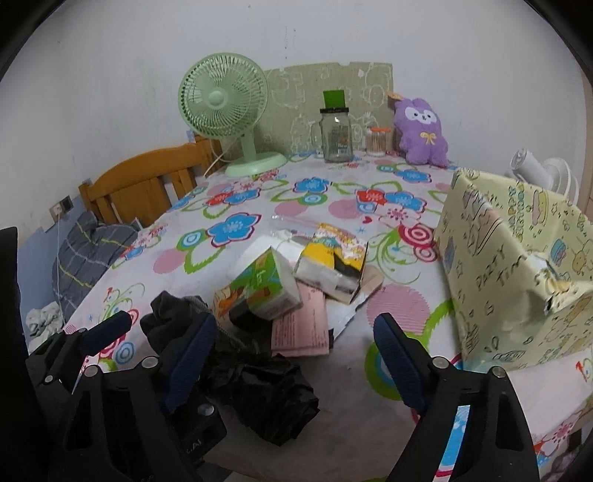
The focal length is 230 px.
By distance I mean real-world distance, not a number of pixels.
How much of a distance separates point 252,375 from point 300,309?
61 millimetres

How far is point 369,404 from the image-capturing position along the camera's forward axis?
0.392 feet

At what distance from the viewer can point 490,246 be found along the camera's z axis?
0.10 m

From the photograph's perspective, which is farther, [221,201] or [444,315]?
[221,201]

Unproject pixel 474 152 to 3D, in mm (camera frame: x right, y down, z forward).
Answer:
(593, -334, 519)

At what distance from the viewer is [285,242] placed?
0.23 meters

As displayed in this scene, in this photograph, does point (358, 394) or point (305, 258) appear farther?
point (305, 258)

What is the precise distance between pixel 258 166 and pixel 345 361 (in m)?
0.50

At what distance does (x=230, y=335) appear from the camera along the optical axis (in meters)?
0.15

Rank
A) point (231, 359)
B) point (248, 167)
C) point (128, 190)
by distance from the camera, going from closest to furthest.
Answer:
point (231, 359)
point (248, 167)
point (128, 190)

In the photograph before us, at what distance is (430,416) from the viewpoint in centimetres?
4.4

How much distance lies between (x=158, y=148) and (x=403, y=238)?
0.87 metres

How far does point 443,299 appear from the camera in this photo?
0.570ft

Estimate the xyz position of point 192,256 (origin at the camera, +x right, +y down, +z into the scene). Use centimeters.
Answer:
(-13.7, 0.2, 28.7)

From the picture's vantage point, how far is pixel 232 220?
0.35 meters

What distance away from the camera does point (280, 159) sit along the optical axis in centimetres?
56.6

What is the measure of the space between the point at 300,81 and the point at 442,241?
0.59 m
